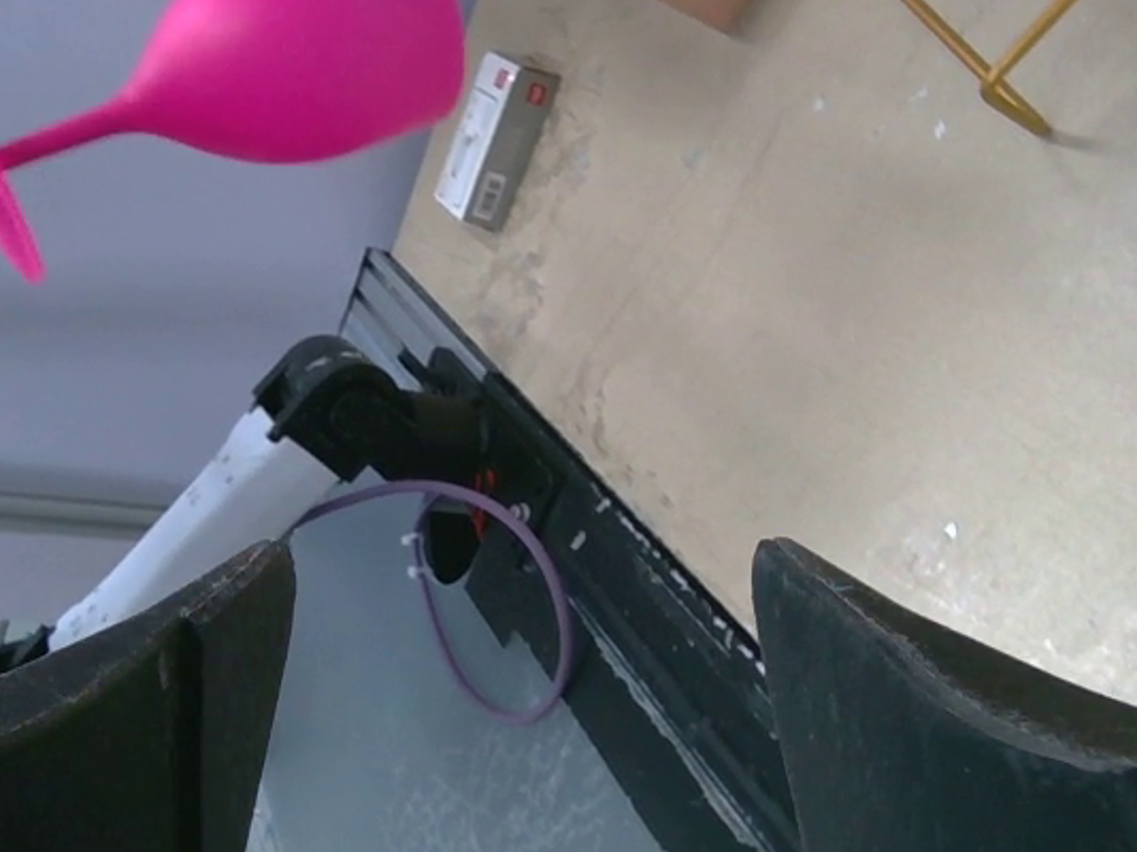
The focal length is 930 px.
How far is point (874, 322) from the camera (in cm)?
39.5
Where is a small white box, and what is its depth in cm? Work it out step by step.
Location: (492, 107)
Edge pixels: (461, 219), (523, 63)
Size in the image = √((523 - 461)² + (219 - 63)²) = 168 px
Real size ≈ 11.0 cm
Distance = focal length · real size / size in the image = 930 · 11.0 / 168 = 60.9 cm
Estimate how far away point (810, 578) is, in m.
0.122
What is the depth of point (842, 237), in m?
0.414
